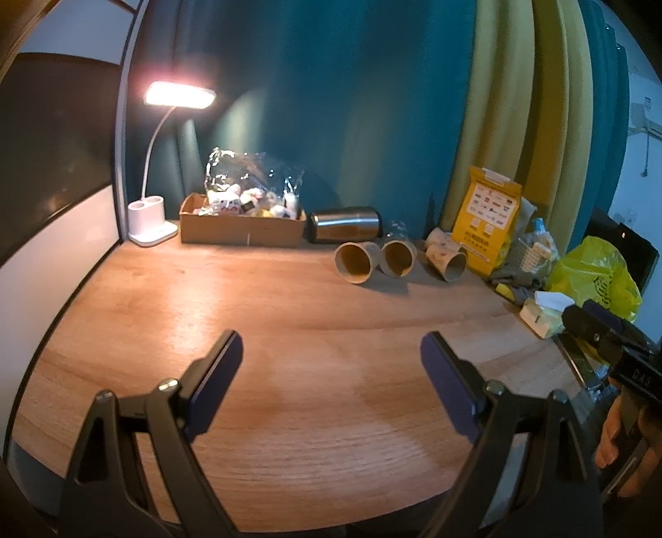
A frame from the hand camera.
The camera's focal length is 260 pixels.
Find a lit desk lamp. Give the pixel, then the depth in m. x=151, y=224, 0.432 m
How far is the point at x=414, y=234 from me, looking through this camera? Answer in m. 0.722 m
If I'm looking through this camera, how far away is the point at x=154, y=111? Answer in m. 0.341 m
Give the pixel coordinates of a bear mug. I can't find the bear mug in this picture.
